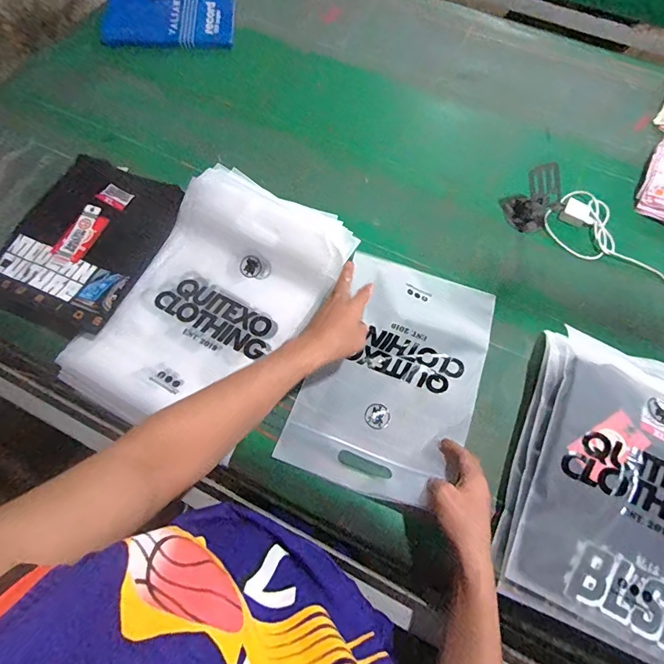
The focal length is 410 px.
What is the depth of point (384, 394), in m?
0.604
